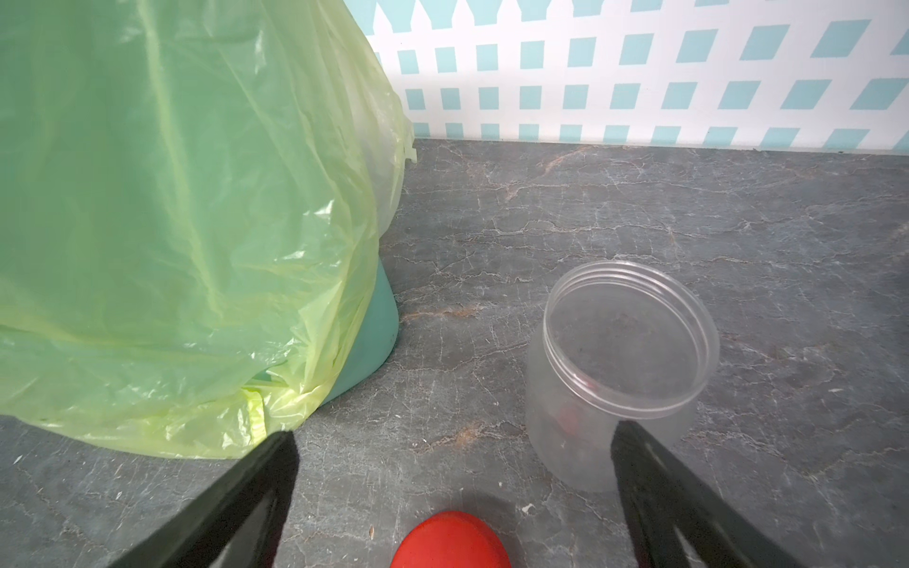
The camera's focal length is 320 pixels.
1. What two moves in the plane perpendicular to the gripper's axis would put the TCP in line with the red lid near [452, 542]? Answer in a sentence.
The gripper should go 0.2 cm to the right and 10.9 cm down.
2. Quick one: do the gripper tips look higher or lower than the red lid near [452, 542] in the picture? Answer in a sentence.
In the picture, the gripper tips appear higher than the red lid near [452, 542].
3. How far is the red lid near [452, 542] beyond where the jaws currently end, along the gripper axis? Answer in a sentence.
Measured along the approach axis, the fingertips are short of the red lid near [452, 542] by 3.1 cm.
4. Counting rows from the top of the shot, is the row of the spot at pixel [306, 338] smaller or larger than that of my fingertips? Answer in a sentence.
The row number is smaller for the spot at pixel [306, 338].
